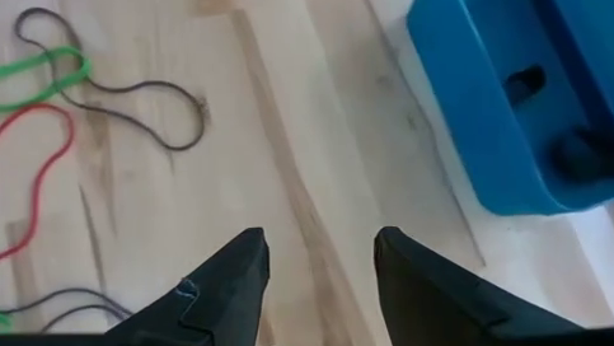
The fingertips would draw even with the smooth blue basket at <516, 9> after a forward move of 25.4 cm.
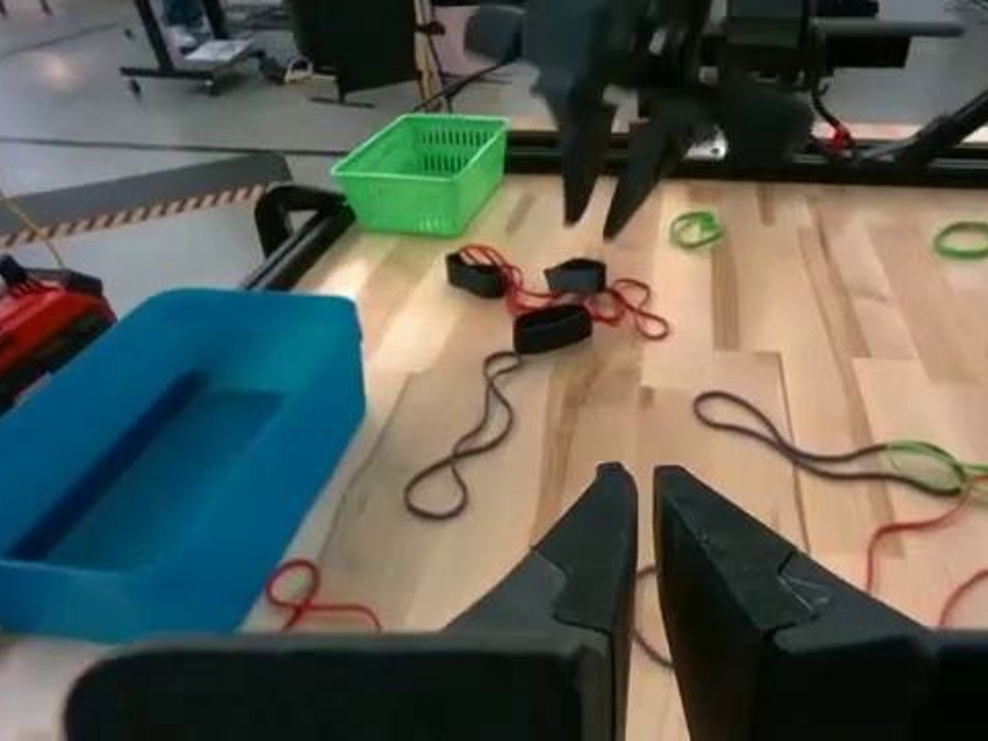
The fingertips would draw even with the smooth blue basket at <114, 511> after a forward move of 19.2 cm.
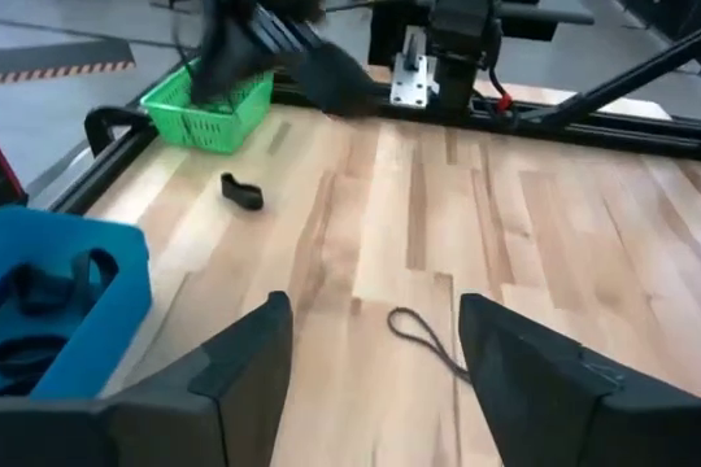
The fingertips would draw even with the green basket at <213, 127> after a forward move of 38.4 cm.
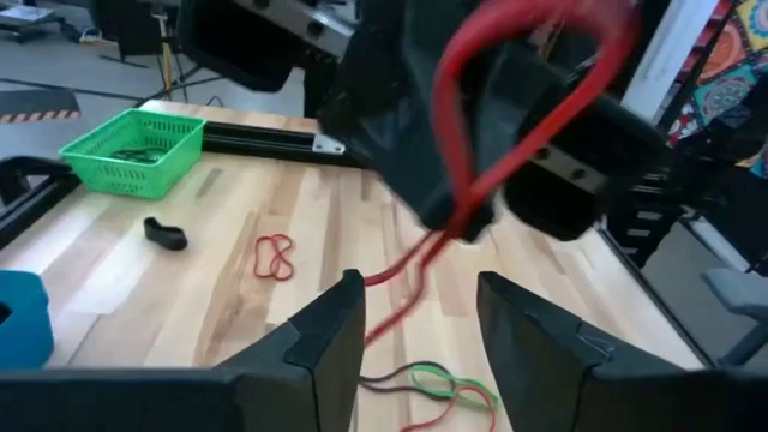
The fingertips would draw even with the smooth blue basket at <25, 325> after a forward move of 13.1 cm.
